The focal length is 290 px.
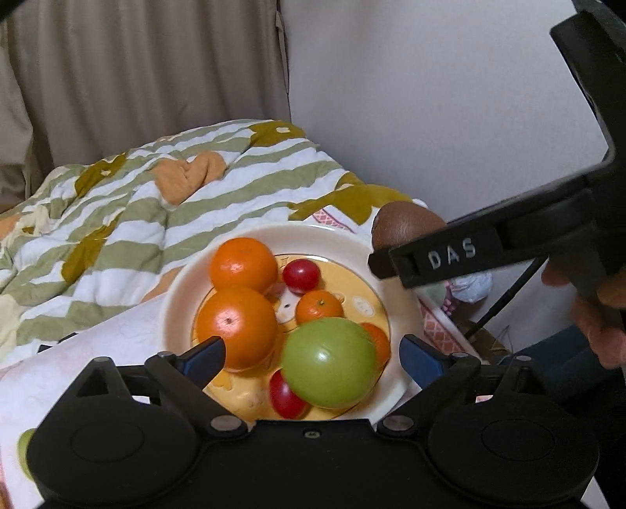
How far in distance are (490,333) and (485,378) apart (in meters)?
0.754

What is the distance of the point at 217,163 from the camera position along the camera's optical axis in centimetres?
74.6

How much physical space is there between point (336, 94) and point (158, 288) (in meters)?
0.816

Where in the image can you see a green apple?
[331,361]

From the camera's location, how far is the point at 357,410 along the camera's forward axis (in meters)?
0.173

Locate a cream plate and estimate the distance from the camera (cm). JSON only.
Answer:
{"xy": [178, 298], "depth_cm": 21.9}

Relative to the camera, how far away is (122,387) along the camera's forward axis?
0.234 ft

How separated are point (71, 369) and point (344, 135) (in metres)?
0.986

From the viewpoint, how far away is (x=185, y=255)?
1.795 feet

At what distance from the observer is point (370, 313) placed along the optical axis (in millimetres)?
240

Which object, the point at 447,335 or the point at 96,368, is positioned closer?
the point at 96,368

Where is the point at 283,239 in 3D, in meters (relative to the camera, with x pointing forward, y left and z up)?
(0.276, 0.028, 0.031)

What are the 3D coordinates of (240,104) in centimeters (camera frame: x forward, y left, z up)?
(116.8, 33.8, 78.2)

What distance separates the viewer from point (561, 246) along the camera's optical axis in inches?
2.54

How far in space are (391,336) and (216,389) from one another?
0.455ft

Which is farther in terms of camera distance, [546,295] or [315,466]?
[546,295]

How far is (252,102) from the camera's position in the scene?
118.1cm

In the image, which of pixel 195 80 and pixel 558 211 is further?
pixel 195 80

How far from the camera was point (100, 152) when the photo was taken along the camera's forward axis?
0.954m
